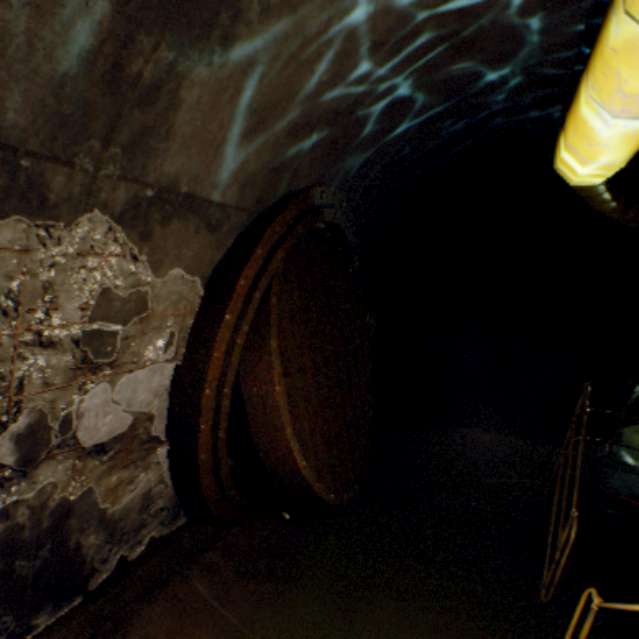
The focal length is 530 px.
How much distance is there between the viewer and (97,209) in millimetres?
2546

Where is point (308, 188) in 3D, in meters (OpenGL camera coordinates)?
(-0.06, 0.98, -4.25)

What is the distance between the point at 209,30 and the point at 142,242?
3.41 ft

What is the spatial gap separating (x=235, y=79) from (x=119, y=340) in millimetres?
1460

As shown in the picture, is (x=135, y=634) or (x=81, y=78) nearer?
(x=81, y=78)

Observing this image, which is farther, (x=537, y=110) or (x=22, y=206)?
(x=537, y=110)

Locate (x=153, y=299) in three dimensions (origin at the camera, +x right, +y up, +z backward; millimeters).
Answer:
(-921, 86, -3139)

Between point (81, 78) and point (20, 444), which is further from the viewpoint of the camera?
point (20, 444)

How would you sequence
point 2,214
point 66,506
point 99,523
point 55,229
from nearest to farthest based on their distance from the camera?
point 2,214 → point 55,229 → point 66,506 → point 99,523

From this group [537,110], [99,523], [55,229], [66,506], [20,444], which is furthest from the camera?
[537,110]

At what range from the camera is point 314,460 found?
4.23 meters

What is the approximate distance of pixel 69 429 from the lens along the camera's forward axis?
2.81m

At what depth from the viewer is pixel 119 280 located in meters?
2.84

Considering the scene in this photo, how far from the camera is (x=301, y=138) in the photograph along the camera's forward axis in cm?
366

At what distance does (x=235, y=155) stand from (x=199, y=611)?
10.5 ft

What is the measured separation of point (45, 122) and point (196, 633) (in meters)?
3.32

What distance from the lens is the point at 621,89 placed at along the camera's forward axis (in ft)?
6.88

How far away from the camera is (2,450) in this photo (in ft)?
8.06

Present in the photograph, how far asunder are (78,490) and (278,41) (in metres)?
2.56

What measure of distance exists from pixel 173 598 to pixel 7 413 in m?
2.12

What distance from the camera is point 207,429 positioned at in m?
3.59

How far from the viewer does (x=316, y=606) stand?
4.33 meters

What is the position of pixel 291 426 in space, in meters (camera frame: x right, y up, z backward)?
(-0.18, -0.78, -3.74)
